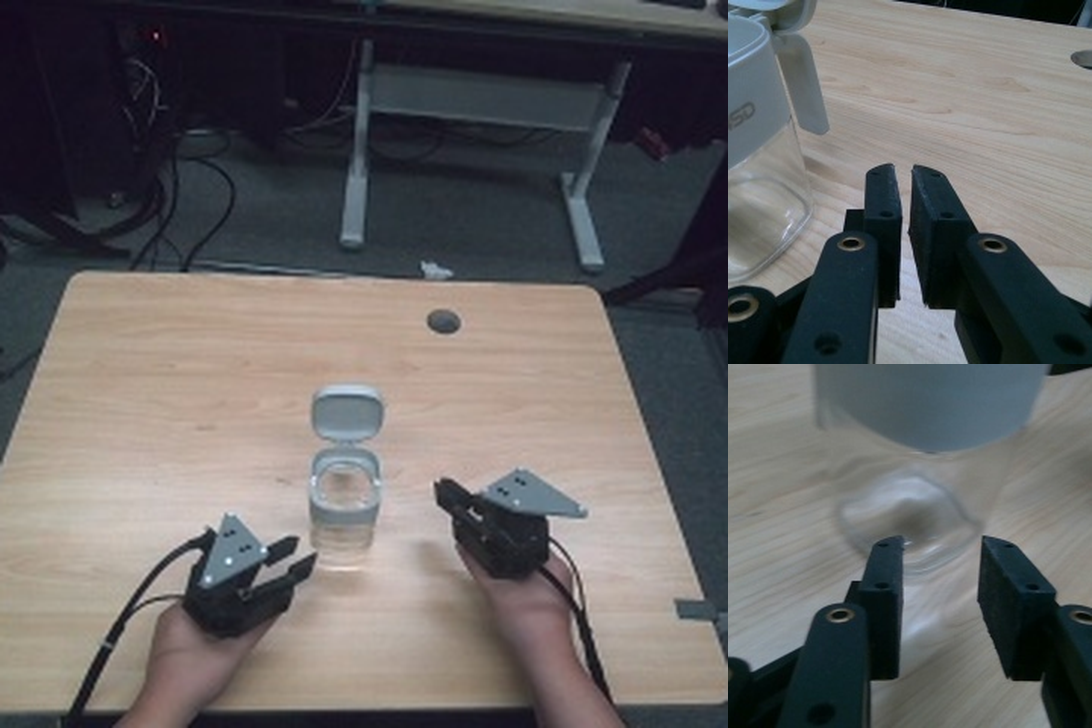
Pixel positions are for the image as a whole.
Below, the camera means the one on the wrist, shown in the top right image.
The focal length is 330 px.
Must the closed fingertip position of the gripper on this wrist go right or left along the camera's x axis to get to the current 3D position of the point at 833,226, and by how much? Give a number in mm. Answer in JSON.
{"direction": "left", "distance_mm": 42}

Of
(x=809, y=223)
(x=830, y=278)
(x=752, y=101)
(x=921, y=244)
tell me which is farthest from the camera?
(x=809, y=223)

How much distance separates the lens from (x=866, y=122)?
0.862 feet

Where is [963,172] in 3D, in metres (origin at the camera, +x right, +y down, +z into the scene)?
(0.035, -0.007, 0.224)

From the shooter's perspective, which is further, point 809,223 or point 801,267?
point 809,223

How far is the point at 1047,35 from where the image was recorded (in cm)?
38.8

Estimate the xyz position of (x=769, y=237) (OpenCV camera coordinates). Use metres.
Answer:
(-0.080, 0.031, 0.180)

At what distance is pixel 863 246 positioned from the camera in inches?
2.76

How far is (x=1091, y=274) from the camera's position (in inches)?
6.89

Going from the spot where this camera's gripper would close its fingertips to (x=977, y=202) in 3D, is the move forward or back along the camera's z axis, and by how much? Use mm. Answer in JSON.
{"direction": "forward", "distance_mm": 92}

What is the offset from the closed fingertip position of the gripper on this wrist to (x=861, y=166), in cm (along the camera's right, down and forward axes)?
(-3.0, -1.7, 11.3)

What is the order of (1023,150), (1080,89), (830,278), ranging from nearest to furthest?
(830,278), (1023,150), (1080,89)

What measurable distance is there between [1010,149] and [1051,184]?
39 mm

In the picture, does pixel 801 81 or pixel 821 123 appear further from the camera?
pixel 821 123

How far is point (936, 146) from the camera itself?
24.2cm

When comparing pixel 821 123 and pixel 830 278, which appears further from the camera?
pixel 821 123

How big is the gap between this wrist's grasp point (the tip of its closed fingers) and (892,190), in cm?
2.2

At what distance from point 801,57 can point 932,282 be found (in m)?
0.14

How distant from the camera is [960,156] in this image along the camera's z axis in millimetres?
235

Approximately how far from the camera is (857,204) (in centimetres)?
20.1

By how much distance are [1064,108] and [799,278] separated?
0.24m

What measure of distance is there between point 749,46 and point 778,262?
0.362ft

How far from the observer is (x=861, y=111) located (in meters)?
0.27

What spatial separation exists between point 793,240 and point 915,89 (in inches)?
7.05

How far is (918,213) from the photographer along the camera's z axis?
0.09m

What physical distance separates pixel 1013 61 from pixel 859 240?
32.0 centimetres

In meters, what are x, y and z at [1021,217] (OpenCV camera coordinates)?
(0.064, 0.021, 0.198)
